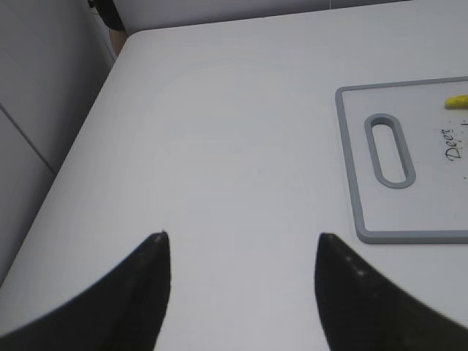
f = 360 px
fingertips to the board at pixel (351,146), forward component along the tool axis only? 30.4 cm
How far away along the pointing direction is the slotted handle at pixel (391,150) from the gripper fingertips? 29.3 cm
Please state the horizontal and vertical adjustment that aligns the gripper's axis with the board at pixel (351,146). 13.1 cm right, 5.6 cm down
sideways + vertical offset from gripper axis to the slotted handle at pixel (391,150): 17.4 cm right, 5.7 cm down
